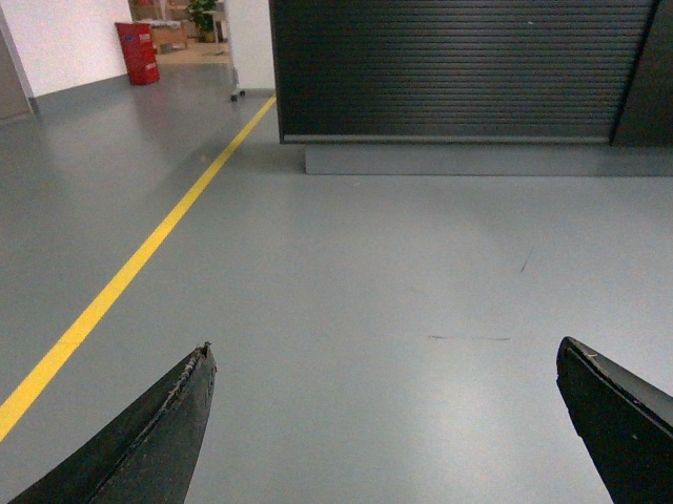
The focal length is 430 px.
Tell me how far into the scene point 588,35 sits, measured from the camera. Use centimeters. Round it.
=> Roughly 147 cm from the viewpoint.
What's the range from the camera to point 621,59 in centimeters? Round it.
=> Somewhere near 150 cm.
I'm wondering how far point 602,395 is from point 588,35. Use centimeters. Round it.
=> 179 cm
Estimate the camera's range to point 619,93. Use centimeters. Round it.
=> 156 cm or so.
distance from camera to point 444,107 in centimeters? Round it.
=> It's roughly 159 cm from the lens.
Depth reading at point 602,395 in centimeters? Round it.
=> Somewhere near 8 cm.
